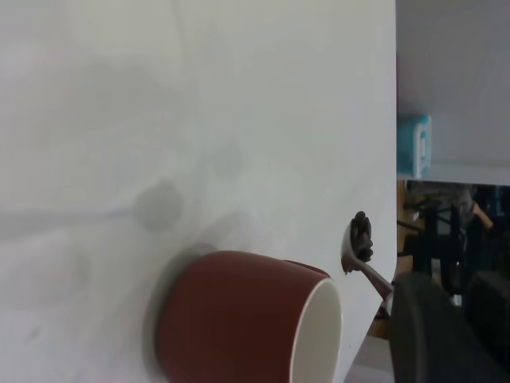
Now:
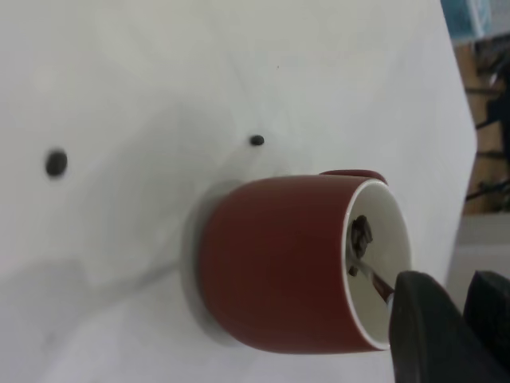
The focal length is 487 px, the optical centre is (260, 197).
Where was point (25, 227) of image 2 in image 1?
[45, 239]
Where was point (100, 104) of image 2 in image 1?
[132, 156]
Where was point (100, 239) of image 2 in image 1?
[95, 267]
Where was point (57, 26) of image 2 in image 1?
[123, 88]
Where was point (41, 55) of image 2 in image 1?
[104, 107]
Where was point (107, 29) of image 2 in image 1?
[156, 100]
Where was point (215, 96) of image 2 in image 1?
[214, 173]
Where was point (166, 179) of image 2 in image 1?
[159, 230]
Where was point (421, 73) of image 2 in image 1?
[368, 199]
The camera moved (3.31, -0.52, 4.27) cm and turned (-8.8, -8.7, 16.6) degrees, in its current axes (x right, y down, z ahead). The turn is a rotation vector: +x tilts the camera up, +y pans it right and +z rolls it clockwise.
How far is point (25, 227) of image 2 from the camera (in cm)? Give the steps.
Match in image 1: (45, 239)
Lens distortion: small
With the camera's turn undone = (45, 239) rotated by (8.8, 8.7, -16.6) degrees = (138, 211)
Disparity in x = 138 - 25 = 113 px
Pixels from centre = 138 - 260 = -122 px
Depth = (focal length × move right - pixels from centre × move ahead) / disparity = (487 × 3.31 - (-122) × 4.27) / 113 = (1611.97 - (-520.94)) / 113 = 2132.91 / 113 = 18.9 cm
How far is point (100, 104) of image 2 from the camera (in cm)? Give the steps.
Match in image 1: (132, 156)
Lens distortion: small
With the camera's turn undone = (132, 156) rotated by (8.8, 8.7, -16.6) degrees = (189, 110)
Disparity in x = 189 - 100 = 89 px
Pixels from centre = 189 - 260 = -71 px
Depth = (focal length × move right - pixels from centre × move ahead) / disparity = (487 × 3.31 - (-71) × 4.27) / 89 = (1611.97 - (-303.17)) / 89 = 1915.14 / 89 = 21.5 cm
